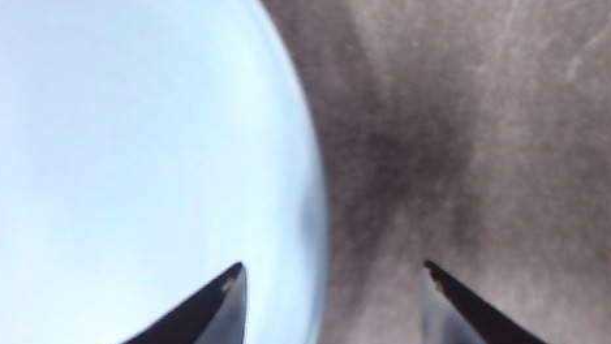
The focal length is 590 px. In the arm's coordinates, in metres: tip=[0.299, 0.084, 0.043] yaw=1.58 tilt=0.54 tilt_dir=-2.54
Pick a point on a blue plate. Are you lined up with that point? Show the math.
Blue plate: at (91, 153)
Spot straight below the gripper: (384, 280)
Gap right in the image ≈ -0.092 m
Gap up in the image ≈ 0.036 m
Image right, in the arm's axes = (cos(yaw), sin(yaw)) = (cos(1.58), sin(1.58)) = (-0.009, 1.000)
Image up, in the arm's axes = (-sin(yaw), cos(yaw)) = (-1.000, -0.009)
Move = gap right × image right + gap up × image up = -0.092 × (-0.009, 1.000) + 0.036 × (-1.000, -0.009) = (-0.035, -0.092) m
New position = tip + move = (0.299, 0.084) + (-0.035, -0.092) = (0.264, -0.008) m
Distance to move = √((-0.035)² + (-0.092)²) = 0.098 m
Lined up (within 0.02 m)? 0.098 ≥ 0.02, so no
